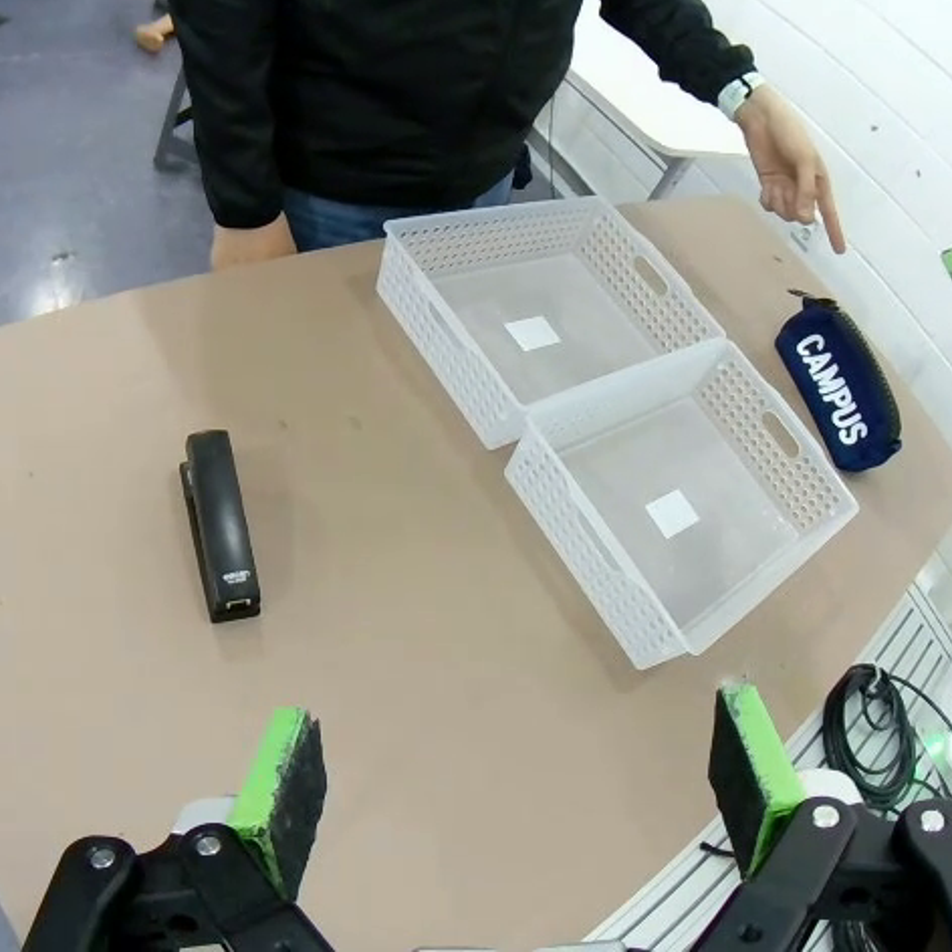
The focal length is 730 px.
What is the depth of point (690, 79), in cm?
63.7
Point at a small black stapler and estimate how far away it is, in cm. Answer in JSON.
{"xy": [210, 483], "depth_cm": 42.7}
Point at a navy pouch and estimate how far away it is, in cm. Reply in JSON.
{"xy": [827, 358], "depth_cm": 76.0}
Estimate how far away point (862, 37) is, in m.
1.60
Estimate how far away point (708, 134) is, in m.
1.17
